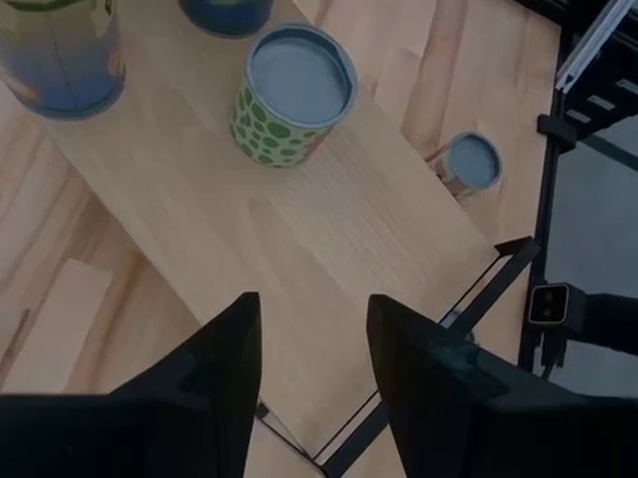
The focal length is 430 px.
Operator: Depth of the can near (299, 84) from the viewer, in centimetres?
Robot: Roughly 23.9 centimetres from the viewpoint.
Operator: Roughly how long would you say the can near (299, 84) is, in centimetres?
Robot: That's around 8.3 centimetres.
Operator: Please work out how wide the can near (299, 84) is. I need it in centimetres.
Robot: It's about 5.7 centimetres across.
